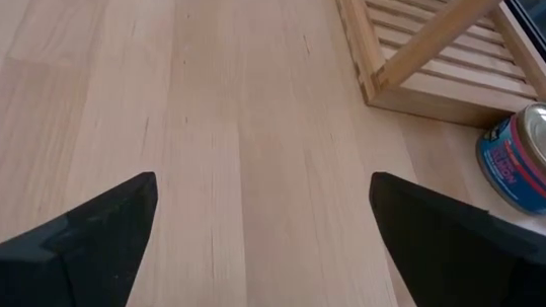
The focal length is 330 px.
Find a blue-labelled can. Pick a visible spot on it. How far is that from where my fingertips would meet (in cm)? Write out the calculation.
Where the fingertips would meet: pixel (264, 192), depth ≈ 10.9 cm
Blue-labelled can: pixel (520, 161), depth ≈ 24.1 cm
Ahead = object depth - fingertip depth = 24.1 - 10.9 = 13.2 cm
Right of the fingertips ≈ 20.4 cm
Down from the fingertips ≈ 0.0 cm
Distance = √(ahead² + right² + down²) = √(13.2² + 20.4² + 0.0²) = 24.3 cm
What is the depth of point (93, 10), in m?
0.226
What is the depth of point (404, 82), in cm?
25.0
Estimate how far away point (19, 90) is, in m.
0.180
